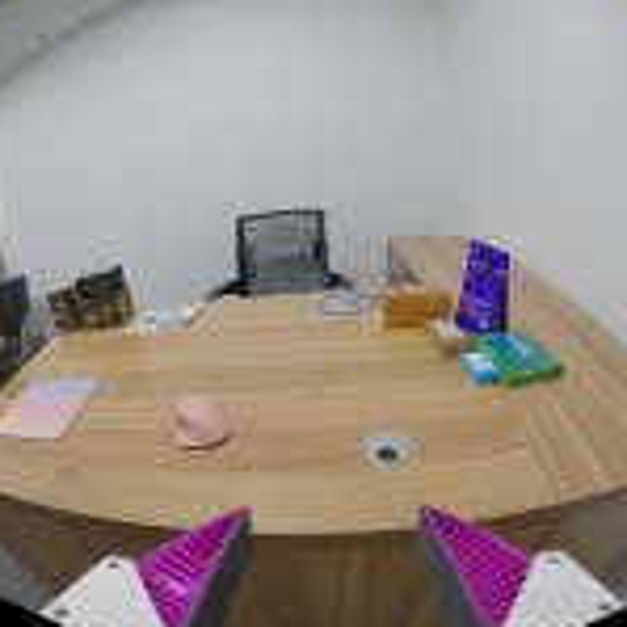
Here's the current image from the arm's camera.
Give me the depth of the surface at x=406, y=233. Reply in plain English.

From where the picture was taken, the surface at x=406, y=233 is about 208.0 cm away.

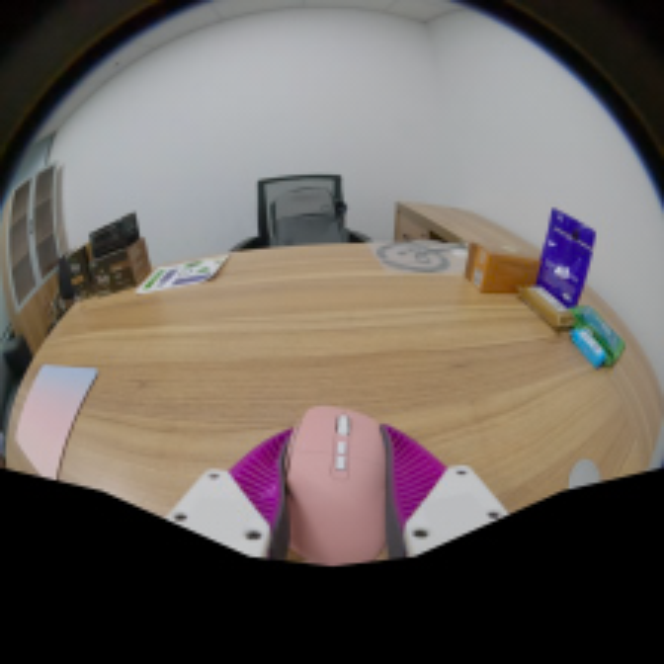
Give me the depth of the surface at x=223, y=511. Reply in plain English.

From where the picture was taken, the surface at x=223, y=511 is about 6.7 cm away.

